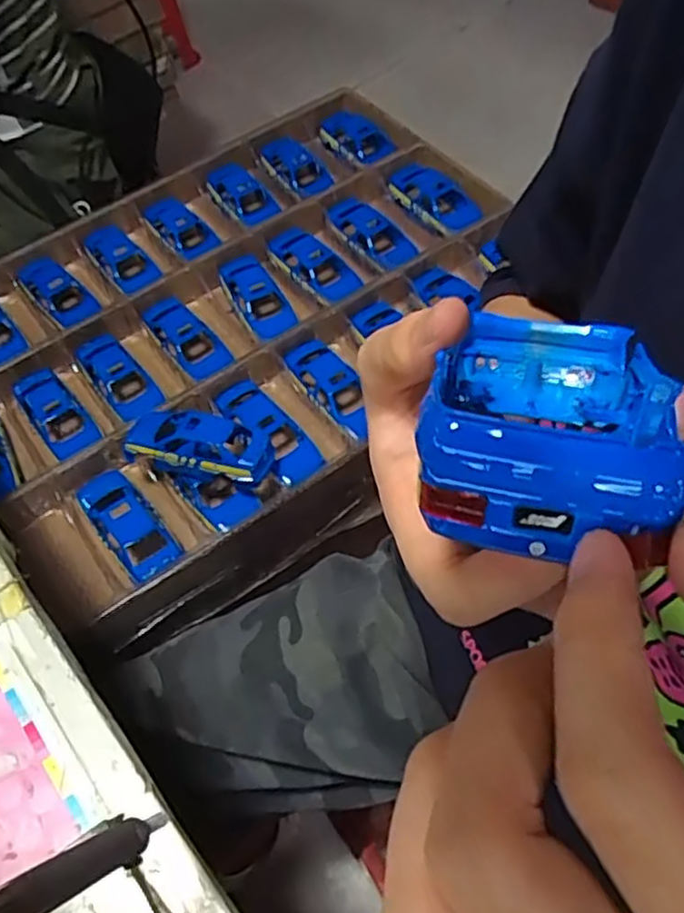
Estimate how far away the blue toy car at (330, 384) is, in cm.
67.4
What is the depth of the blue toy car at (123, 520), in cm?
61.2
